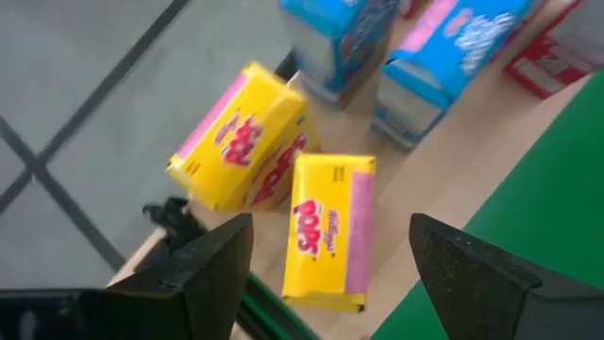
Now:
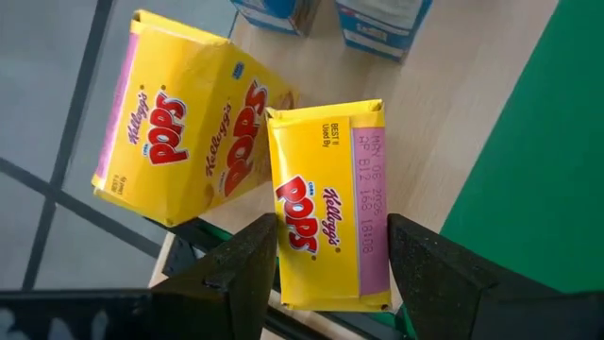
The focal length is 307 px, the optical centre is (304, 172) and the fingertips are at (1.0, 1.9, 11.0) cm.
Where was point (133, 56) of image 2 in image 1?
[240, 88]
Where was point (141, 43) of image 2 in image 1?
[248, 83]
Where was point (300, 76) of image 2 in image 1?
[330, 137]
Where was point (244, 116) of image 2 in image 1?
[288, 152]
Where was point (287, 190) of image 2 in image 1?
[302, 207]
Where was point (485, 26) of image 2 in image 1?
[477, 147]
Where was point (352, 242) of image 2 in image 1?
[344, 250]
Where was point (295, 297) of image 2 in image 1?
[295, 290]
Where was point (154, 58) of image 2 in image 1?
[254, 94]
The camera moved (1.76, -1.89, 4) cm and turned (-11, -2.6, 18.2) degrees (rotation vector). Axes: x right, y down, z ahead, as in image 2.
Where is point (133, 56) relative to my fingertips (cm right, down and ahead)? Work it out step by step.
Match in image 1: (240, 88)
Lens distortion: small
Without the rotation = (240, 88) rotated by (11, 2.6, -18.2) degrees = (217, 47)
Shift in x = 217 − 133 = 84 px
Pixels from centre = 217 − 304 = -87 px
Depth = (focal length × move right − pixels from centre × move ahead) ÷ shift = (307 × 1.76 − (-87) × 4) ÷ 84 = (540.32 − (-348)) ÷ 84 = 888.32 ÷ 84 = 10.6 cm
Right of the camera = (x − centre x) × depth ÷ focal length = (133 − 304) × 10.6 ÷ 307 = -5.9 cm
Down from the camera = (y − centre y) × depth ÷ focal length = (56 − 172) × 10.6 ÷ 307 = -4.0 cm
From the fingertips = (right, down, depth) − fingertips = (-5.9, -4.0, 10.6) − (1.0, 1.9, 11.0) = (-6.9, -5.9, -0.4) cm
Between the fingers? no
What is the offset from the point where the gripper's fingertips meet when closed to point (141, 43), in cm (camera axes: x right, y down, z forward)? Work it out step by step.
Match in image 1: (248, 83)
Lens distortion: small
Without the rotation = (248, 83) rotated by (11, 2.6, -18.2) degrees = (222, 39)
Shift in x = 222 − 141 = 81 px
Pixels from centre = 222 − 304 = -82 px
Depth = (focal length × move right − pixels from centre × move ahead) ÷ shift = (307 × 1.76 − (-82) × 4) ÷ 81 = (540.32 − (-328)) ÷ 81 = 868.32 ÷ 81 = 10.7 cm
Right of the camera ≈ -5.8 cm
Down from the camera ≈ -4.6 cm
From the fingertips = (right, down, depth) − fingertips = (-5.8, -4.6, 10.7) − (1.0, 1.9, 11.0) = (-6.8, -6.5, -0.3) cm
Between the fingers? no
